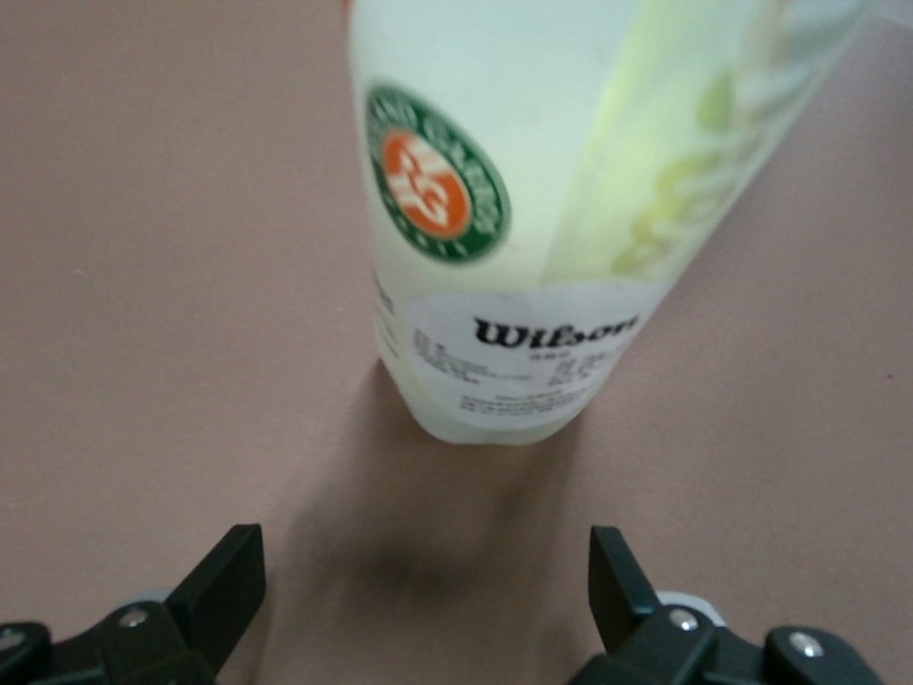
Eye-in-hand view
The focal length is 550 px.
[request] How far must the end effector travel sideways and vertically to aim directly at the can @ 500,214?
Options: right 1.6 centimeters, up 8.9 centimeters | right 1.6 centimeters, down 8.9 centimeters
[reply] right 1.6 centimeters, up 8.9 centimeters
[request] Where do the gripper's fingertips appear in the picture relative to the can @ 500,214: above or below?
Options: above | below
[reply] below
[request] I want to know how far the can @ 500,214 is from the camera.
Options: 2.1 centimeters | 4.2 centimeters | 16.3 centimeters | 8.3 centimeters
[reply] 8.3 centimeters
